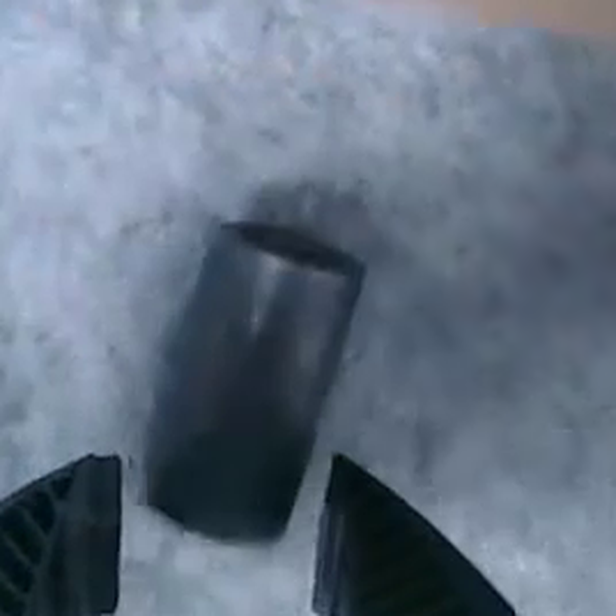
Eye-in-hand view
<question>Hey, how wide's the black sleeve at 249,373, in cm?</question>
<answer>2.1</answer>
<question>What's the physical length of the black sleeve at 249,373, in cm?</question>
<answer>3.7</answer>
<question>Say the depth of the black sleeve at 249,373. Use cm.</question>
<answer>11.5</answer>
